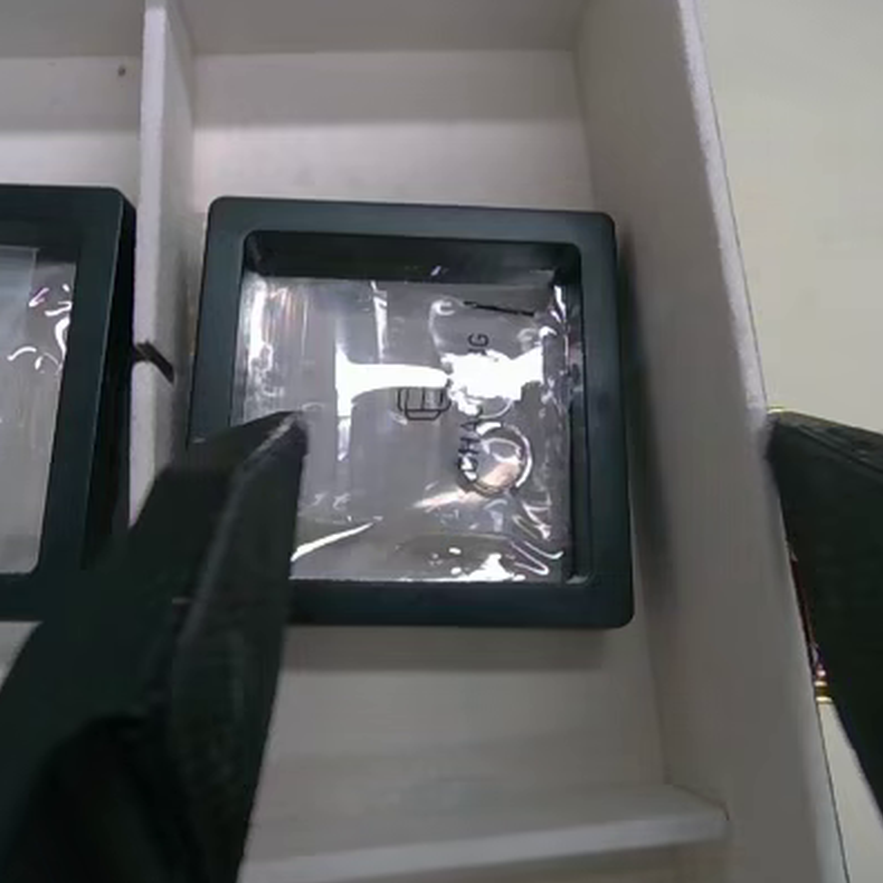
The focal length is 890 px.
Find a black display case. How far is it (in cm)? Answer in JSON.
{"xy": [441, 338], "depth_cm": 14.1}
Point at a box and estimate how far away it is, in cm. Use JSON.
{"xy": [381, 10], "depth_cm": 16.0}
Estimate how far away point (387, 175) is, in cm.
16.5
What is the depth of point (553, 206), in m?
0.17
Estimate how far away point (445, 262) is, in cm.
14.2
